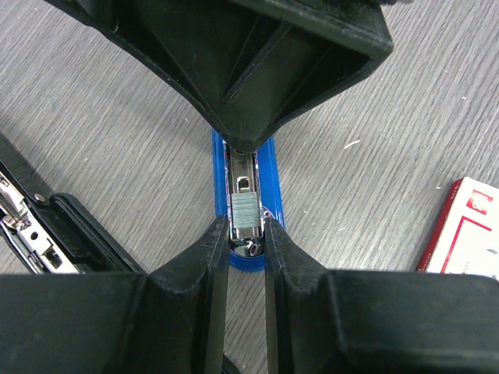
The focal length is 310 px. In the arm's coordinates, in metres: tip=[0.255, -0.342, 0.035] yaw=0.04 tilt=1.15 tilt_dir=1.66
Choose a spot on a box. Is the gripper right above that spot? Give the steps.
Box: pixel (463, 247)
Where the gripper would land: (245, 222)
Gap right in the picture ≈ 0.104 m
Gap up in the picture ≈ -0.012 m
Picture right, in the arm's axes = (cos(yaw), sin(yaw)) = (cos(0.04), sin(0.04)) = (0.999, 0.040)
Picture up, in the arm's axes = (-sin(yaw), cos(yaw)) = (-0.040, 0.999)
Move = gap right × picture right + gap up × picture up = 0.104 × (0.999, 0.040) + (-0.012) × (-0.040, 0.999) = (0.104, -0.008) m
Goal = tip + move = (0.255, -0.342) + (0.104, -0.008) = (0.359, -0.350) m
Length of the move = √(0.104² + (-0.008)²) = 0.104 m
Lined up (within 0.02 m)? 0.104 ≥ 0.02, so no
